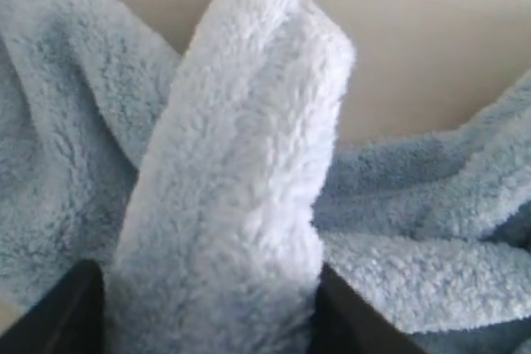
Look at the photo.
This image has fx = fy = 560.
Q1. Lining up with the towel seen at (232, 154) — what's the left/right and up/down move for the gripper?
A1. Move 0.5 cm to the right and 3.5 cm up to align with the towel seen at (232, 154).

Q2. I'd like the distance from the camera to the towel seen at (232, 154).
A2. The depth is 10.4 cm.

